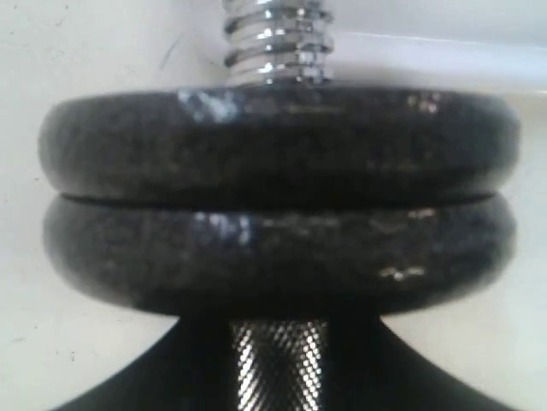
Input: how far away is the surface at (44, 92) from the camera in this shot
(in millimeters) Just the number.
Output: 153
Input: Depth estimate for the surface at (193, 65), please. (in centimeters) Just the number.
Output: 14.9
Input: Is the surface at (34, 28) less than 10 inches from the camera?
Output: Yes
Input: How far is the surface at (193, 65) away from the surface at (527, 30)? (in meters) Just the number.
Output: 0.115
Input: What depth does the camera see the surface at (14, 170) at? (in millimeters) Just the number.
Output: 156
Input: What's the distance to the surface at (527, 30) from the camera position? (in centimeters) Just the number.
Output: 14.3
